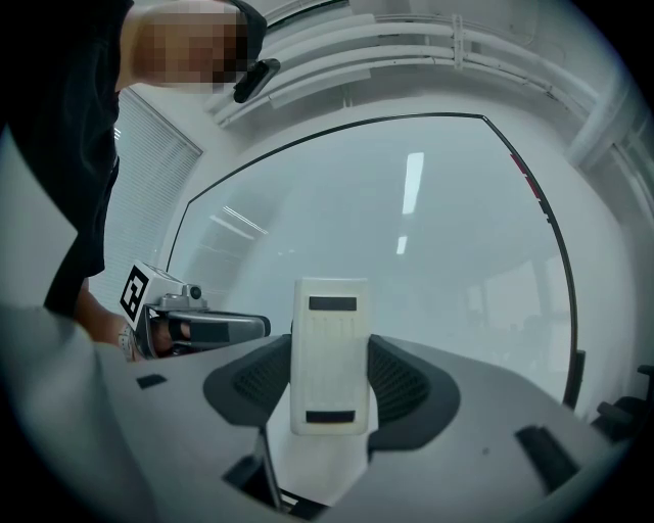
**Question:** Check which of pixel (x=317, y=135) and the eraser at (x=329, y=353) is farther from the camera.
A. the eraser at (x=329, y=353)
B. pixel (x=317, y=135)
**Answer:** B.

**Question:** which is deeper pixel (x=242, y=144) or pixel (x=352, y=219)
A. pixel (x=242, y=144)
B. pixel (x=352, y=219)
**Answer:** A.

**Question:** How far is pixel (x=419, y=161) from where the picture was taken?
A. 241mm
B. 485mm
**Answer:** A.

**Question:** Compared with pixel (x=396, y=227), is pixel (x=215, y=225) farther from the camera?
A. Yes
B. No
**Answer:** A.

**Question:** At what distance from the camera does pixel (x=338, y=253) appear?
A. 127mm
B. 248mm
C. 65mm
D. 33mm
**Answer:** B.

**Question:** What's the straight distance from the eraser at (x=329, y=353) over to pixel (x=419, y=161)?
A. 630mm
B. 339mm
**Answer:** B.

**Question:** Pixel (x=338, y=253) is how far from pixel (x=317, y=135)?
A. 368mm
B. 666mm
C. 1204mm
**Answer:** A.

